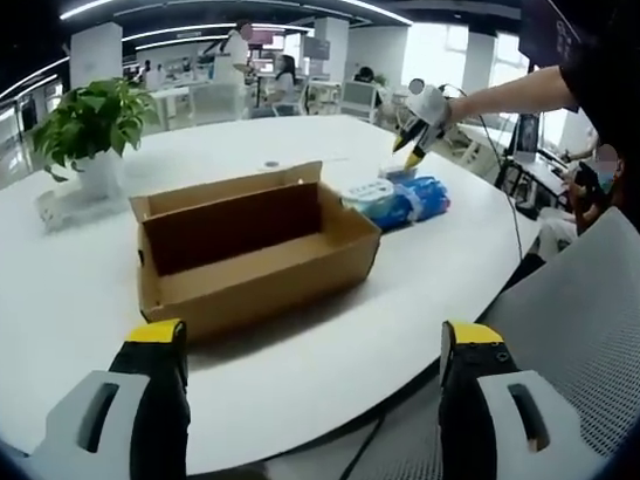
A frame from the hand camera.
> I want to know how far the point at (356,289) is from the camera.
It's 13.7 inches away.
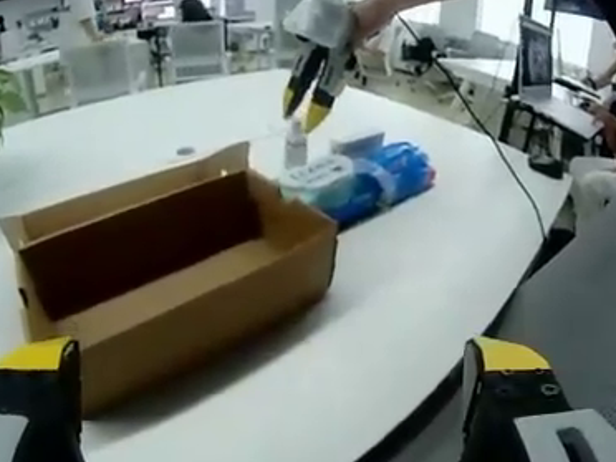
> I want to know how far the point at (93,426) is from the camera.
It's 8.9 inches away.
